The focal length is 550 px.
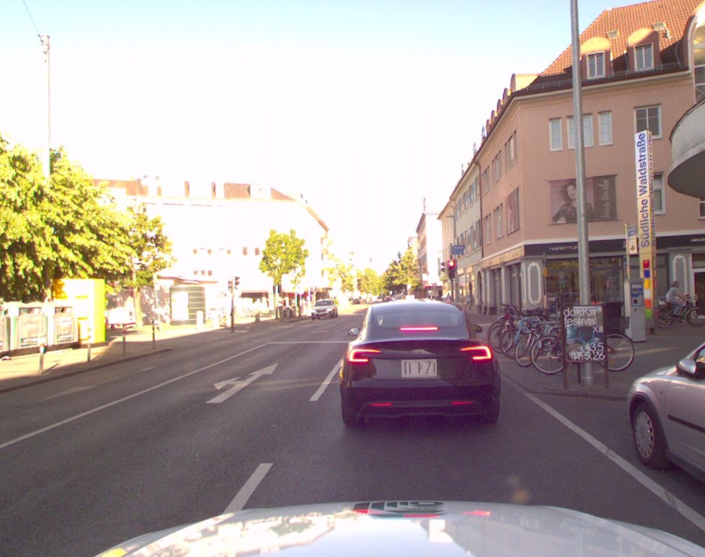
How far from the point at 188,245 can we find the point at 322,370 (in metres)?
73.8

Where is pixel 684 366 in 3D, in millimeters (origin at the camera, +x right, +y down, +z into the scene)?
(2426, 637, 3834)

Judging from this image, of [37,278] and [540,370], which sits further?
[37,278]

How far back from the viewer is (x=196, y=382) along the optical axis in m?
10.7

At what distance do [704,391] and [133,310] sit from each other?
3682cm

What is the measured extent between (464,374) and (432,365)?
1.15 feet

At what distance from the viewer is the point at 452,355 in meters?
5.73

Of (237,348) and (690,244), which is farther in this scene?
(690,244)

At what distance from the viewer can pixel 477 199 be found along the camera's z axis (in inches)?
1622

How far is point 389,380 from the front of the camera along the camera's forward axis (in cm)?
572

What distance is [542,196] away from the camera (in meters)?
26.5

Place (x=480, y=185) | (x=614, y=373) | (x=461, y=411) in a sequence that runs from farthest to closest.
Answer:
(x=480, y=185) > (x=614, y=373) > (x=461, y=411)

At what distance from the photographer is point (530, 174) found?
2679 centimetres

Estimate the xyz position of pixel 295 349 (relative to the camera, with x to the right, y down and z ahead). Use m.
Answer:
(-1.62, 2.10, 16.62)

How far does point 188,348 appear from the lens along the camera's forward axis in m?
20.1

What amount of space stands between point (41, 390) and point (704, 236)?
82.6ft

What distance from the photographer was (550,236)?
2634 cm

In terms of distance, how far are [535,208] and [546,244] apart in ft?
5.99

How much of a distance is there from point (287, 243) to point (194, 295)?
9920 mm

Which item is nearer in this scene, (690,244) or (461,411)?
(461,411)

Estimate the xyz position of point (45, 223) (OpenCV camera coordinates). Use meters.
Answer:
(-10.41, -1.84, 19.76)

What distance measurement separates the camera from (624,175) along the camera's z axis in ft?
82.0

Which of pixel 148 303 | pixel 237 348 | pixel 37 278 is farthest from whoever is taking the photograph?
pixel 148 303
